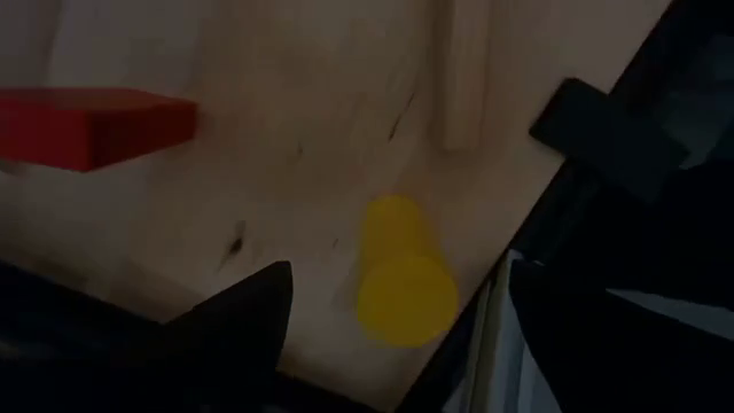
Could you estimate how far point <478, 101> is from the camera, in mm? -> It's roughly 125 millimetres from the lens.
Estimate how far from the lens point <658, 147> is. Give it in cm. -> Maybe 15.0 centimetres.
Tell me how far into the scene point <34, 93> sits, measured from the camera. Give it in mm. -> 107 millimetres.
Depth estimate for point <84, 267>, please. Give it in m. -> 0.170 metres, roughly.
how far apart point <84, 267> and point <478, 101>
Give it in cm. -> I get 18.6 centimetres.
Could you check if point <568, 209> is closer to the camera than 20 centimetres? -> Yep
